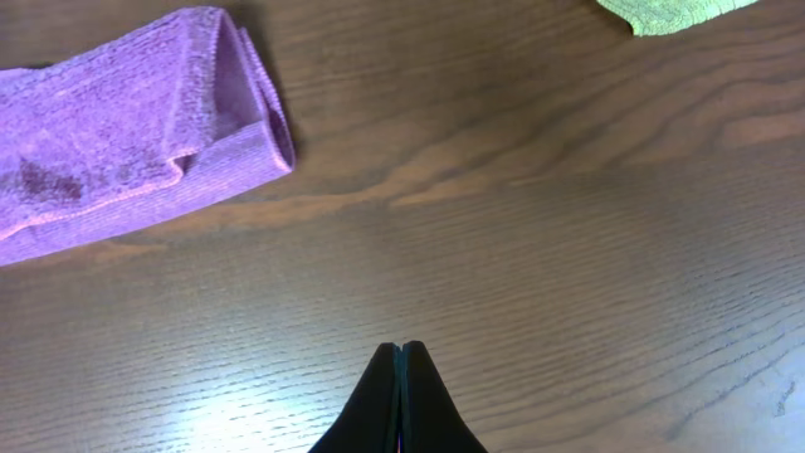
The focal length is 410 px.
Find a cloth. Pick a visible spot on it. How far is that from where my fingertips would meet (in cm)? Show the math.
Where the fingertips would meet: pixel (397, 374), depth ≈ 9.5 cm
Cloth: pixel (144, 126), depth ≈ 22.3 cm
Forward = object depth - fingertip depth = 22.3 - 9.5 = 12.8 cm
Right of the fingertips ≈ -14.0 cm
Down from the fingertips ≈ -8.9 cm
Total distance = √(forward² + right² + down²) = √(12.8² + (-14.0)² + (-8.9)²) = 21.0 cm
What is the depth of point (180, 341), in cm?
24.2
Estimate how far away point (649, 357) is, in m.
0.259
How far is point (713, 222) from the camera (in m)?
0.265
